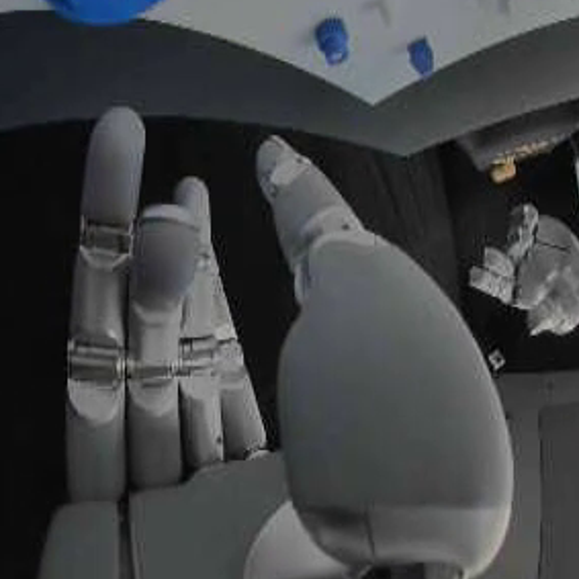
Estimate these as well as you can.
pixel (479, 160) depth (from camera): 119 centimetres
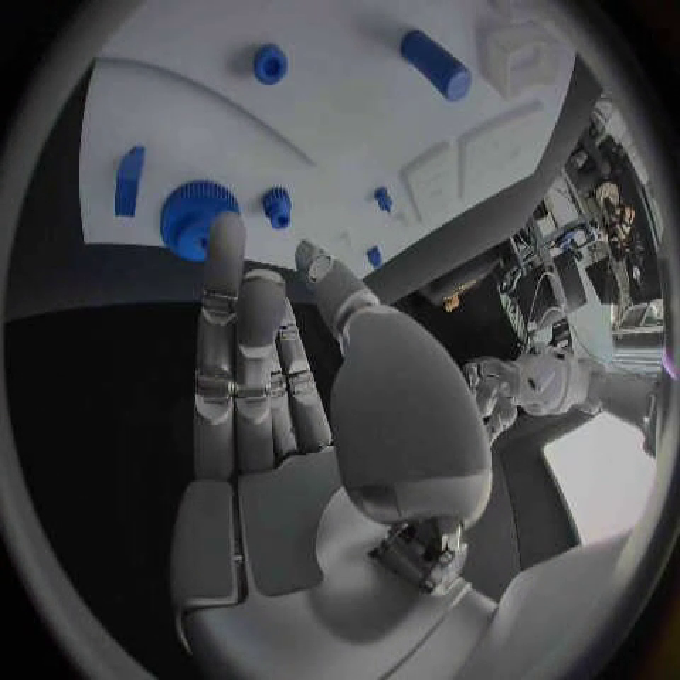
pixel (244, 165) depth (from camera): 9 centimetres
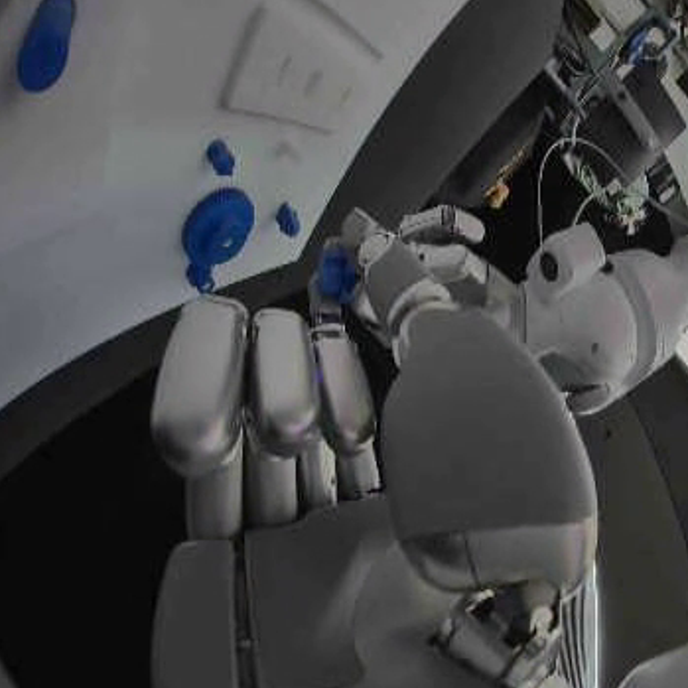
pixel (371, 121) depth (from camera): 23 centimetres
